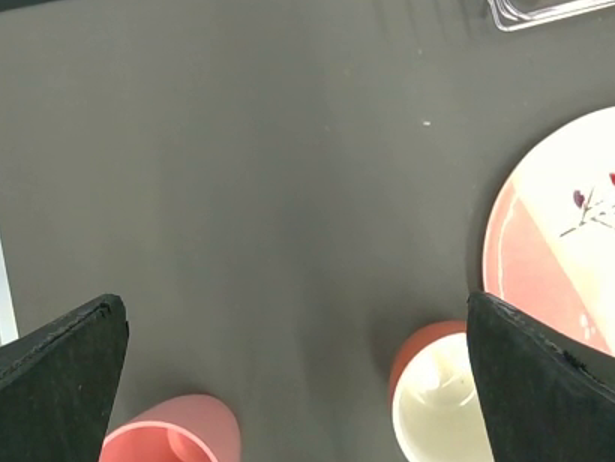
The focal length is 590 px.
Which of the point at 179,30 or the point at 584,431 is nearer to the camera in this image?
the point at 584,431

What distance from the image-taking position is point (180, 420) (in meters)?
0.314

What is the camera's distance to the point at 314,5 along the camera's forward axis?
406 millimetres

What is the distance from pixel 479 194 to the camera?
39.5 centimetres

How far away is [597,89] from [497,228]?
0.115 m

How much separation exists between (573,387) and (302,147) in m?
0.327

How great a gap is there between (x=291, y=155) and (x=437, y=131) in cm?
10.0

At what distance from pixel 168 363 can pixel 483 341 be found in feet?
1.026

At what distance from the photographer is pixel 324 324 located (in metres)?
0.400

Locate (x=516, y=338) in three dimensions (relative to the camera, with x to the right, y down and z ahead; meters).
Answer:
(0.041, 0.021, 0.115)

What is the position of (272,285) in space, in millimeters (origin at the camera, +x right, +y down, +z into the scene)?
(-24, 38, 404)

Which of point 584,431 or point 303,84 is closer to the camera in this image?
point 584,431

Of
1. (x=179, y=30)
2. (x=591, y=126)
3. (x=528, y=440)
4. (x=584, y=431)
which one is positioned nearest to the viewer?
(x=584, y=431)

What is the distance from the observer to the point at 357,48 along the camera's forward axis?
0.403m

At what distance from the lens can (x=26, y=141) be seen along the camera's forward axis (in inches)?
16.54

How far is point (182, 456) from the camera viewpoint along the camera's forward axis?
395 millimetres

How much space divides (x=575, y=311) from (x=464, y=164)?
11.9 cm

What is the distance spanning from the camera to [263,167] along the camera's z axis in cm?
40.6

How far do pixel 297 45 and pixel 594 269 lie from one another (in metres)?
0.247

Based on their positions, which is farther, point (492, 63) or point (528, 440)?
point (492, 63)

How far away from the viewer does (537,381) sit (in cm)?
10.5

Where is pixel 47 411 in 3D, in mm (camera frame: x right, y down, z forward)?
(-47, 32, 103)

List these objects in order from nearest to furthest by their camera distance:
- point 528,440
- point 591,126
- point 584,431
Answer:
point 584,431 → point 528,440 → point 591,126
